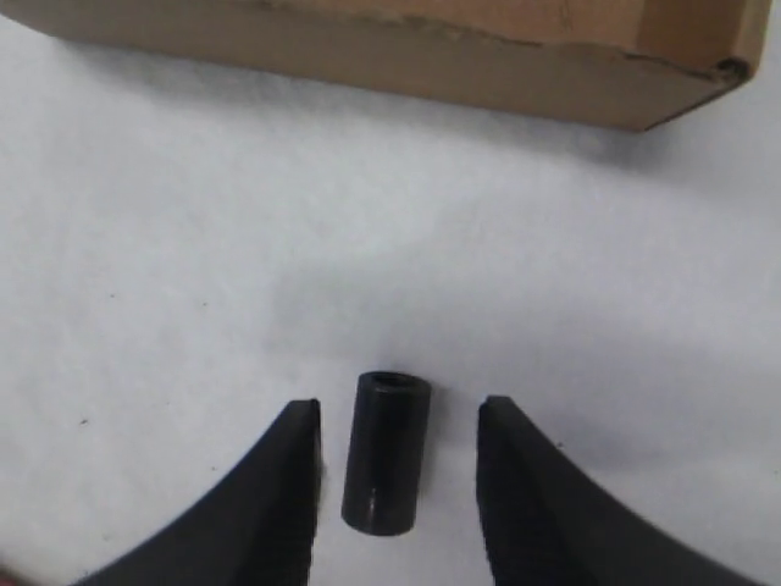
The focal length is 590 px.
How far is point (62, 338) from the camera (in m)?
0.16
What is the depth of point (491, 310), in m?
0.15
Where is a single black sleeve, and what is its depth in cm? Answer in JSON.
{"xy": [386, 454], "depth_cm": 14.1}
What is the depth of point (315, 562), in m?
0.16
